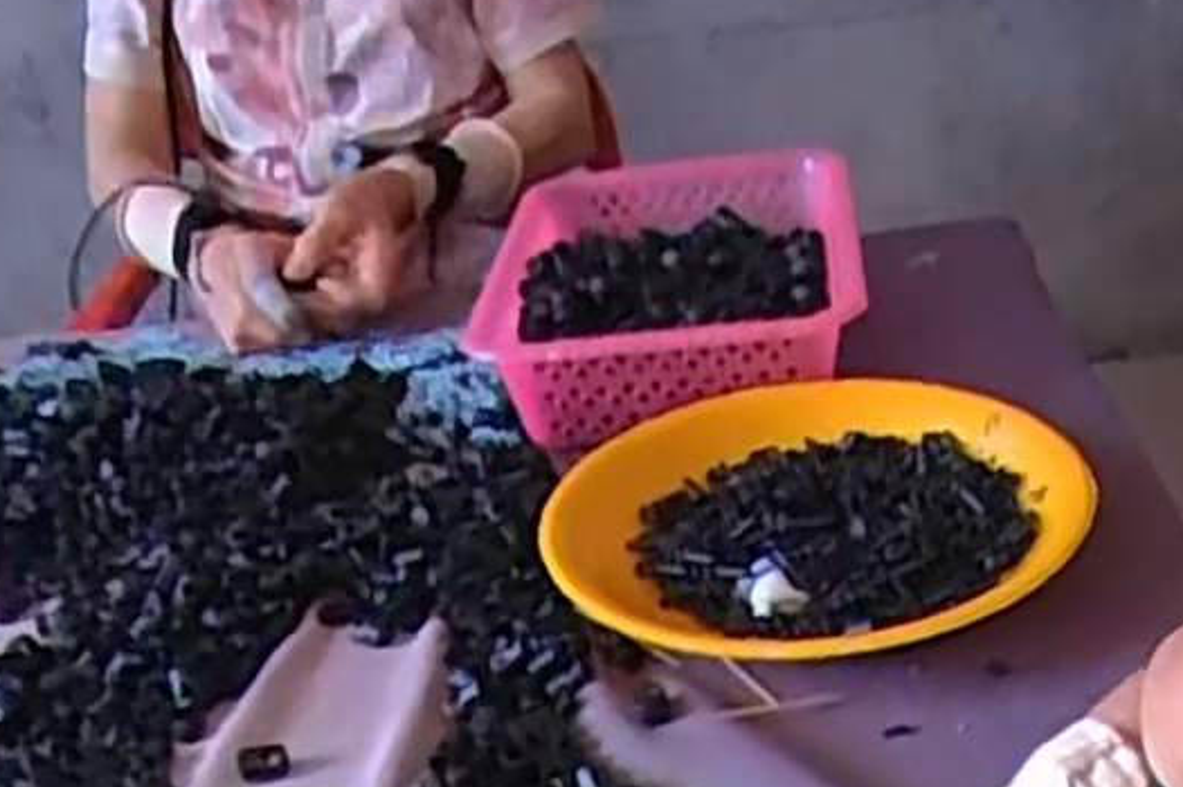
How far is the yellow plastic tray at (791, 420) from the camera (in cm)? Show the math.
Opposite edges: (538, 549), (1099, 491)
Real span ≈ 26.4 cm
Span in pixels = sqrt((1099 - 538)^2 + (549 - 491)^2) = 564 px
Focal length ≈ 1520 px
Depth = focal length * real span / span in pixels = 1520 * 26.4 / 564 = 71.1 cm
